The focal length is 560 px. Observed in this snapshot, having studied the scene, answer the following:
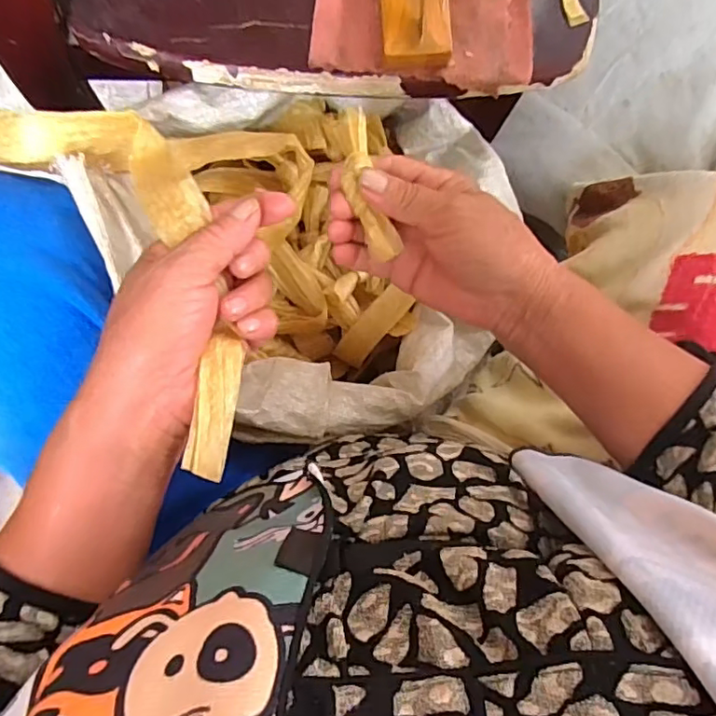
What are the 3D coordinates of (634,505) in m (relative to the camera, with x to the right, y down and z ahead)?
(0.119, 0.064, 0.243)

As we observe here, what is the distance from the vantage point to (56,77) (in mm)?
427

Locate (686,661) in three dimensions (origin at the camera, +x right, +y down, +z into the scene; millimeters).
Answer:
(88, 81, 150)

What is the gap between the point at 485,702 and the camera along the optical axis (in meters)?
0.151

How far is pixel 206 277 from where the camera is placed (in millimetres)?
264

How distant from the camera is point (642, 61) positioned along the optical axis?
58.0cm

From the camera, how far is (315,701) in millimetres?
147

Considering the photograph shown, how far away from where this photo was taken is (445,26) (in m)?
0.377

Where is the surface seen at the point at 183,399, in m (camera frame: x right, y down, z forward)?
(-0.083, 0.020, 0.267)

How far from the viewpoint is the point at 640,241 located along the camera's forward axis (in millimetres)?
408

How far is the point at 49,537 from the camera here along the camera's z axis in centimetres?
24.4

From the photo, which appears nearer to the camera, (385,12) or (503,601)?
(503,601)

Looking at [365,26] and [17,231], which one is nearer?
[17,231]

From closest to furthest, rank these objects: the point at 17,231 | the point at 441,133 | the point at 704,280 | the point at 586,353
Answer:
the point at 586,353
the point at 17,231
the point at 704,280
the point at 441,133

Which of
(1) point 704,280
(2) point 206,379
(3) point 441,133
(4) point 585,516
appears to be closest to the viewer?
(4) point 585,516

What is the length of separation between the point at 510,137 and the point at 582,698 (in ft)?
2.094

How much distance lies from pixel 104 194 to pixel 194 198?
0.113 m

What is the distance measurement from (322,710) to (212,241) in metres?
0.200

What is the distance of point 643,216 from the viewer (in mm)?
417

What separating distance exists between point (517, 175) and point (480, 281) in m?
0.423

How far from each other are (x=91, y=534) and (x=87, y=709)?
118mm

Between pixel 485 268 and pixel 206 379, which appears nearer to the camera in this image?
pixel 206 379
